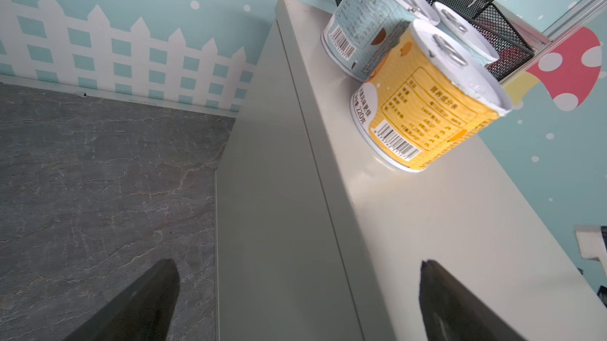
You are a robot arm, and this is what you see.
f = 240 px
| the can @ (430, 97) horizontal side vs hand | right |
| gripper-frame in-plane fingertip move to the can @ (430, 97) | right by 2.9 inches; up by 1.8 inches |
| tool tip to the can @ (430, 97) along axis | 2.6 inches |
